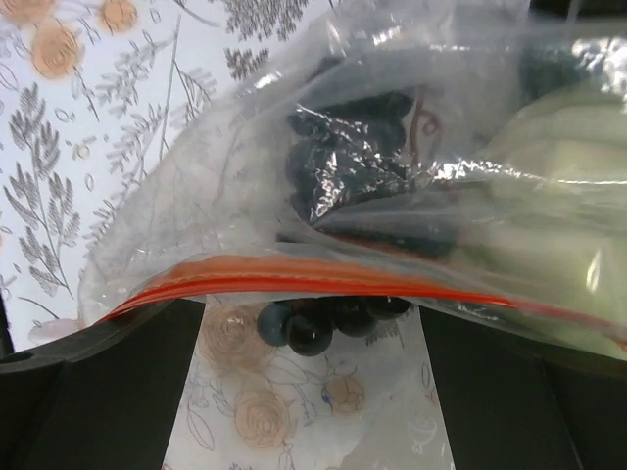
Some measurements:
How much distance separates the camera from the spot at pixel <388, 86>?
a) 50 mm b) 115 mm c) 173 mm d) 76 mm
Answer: c
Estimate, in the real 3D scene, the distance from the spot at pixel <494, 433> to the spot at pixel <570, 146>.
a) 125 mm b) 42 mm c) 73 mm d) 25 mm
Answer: a
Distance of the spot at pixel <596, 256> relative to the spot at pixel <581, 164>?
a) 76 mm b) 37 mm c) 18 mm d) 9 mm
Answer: b
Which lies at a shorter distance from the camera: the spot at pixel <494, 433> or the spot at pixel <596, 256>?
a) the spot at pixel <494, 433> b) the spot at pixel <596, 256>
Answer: a
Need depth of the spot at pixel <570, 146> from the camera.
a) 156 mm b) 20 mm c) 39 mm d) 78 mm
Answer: a
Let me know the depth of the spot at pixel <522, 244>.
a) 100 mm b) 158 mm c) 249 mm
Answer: b
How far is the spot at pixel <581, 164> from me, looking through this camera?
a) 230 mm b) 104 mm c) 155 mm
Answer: c
